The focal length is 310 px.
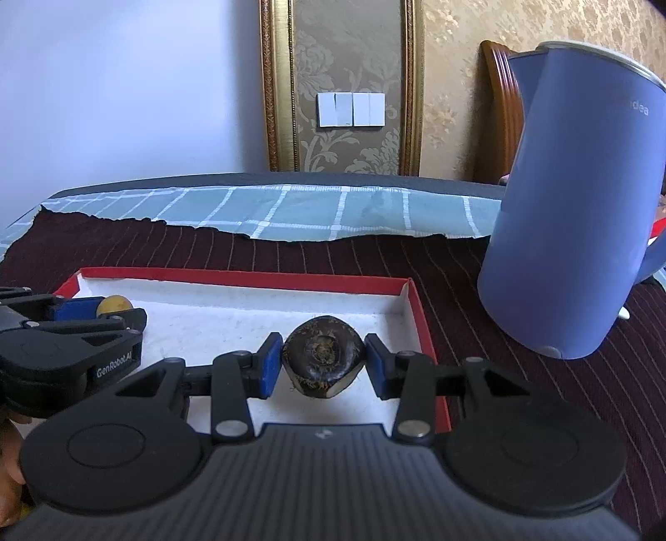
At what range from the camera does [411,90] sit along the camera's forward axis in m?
0.697

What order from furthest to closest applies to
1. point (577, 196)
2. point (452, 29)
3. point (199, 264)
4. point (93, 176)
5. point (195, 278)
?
point (93, 176) > point (452, 29) > point (199, 264) > point (195, 278) > point (577, 196)

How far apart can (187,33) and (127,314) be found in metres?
0.821

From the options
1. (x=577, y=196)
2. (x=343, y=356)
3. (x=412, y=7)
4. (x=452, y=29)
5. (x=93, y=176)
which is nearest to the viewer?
(x=343, y=356)

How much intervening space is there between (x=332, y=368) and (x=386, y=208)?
1.046 feet

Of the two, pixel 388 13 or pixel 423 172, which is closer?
pixel 388 13

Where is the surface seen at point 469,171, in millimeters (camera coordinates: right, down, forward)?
(480, -300, 904)

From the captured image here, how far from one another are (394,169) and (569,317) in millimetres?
718

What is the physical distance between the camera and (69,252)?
33.9cm

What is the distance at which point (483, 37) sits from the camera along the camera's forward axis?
0.665 m

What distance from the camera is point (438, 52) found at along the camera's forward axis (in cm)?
69.2

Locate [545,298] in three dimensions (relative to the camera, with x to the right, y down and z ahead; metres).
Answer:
(0.164, 0.026, 0.183)

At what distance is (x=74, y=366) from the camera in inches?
3.14

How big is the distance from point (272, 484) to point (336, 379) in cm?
8.0

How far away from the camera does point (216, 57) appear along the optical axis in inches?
26.15

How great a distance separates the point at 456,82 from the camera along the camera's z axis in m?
0.745

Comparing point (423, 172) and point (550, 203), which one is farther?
point (423, 172)

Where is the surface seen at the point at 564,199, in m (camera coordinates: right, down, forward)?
(0.159, -0.042, 0.156)

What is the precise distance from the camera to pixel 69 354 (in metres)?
0.084

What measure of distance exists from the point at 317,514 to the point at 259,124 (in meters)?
0.881

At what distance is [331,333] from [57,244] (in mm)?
494

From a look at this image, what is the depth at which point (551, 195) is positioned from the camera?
164 mm

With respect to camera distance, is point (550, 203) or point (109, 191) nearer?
point (550, 203)
